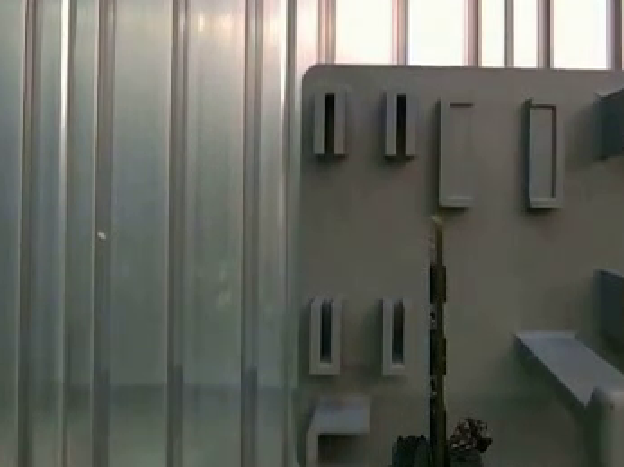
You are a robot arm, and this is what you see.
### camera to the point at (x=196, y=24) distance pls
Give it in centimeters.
38.6 cm.

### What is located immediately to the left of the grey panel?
A translucent, corrugated wall surface is to the left of the grey panel.

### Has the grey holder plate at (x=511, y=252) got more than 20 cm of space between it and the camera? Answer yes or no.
Yes.

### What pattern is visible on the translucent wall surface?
The translucent wall surface has a pattern of vertical ridges.

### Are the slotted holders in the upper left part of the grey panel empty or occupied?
The slotted holders in the upper left part of the panel are empty.

